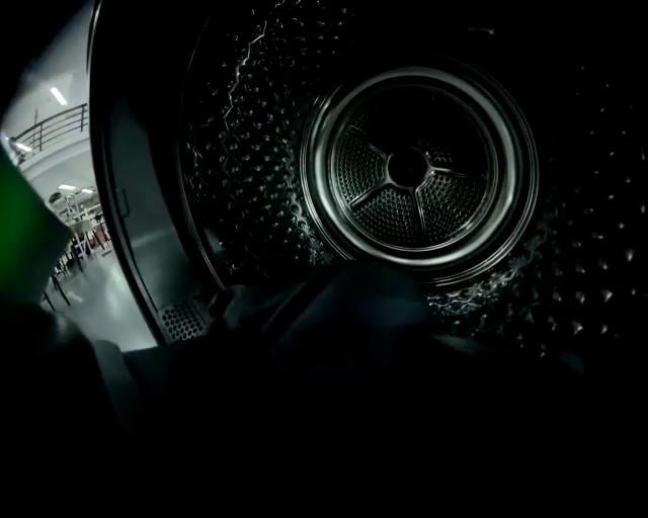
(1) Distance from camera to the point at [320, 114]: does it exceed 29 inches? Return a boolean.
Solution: false
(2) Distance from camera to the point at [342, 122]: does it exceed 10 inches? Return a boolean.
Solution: true
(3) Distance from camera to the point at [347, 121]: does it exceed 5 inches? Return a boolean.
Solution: true
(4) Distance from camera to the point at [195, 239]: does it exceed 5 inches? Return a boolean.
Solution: true
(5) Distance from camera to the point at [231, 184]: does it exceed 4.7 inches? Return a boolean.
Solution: true
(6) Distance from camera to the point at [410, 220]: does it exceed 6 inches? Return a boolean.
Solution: true
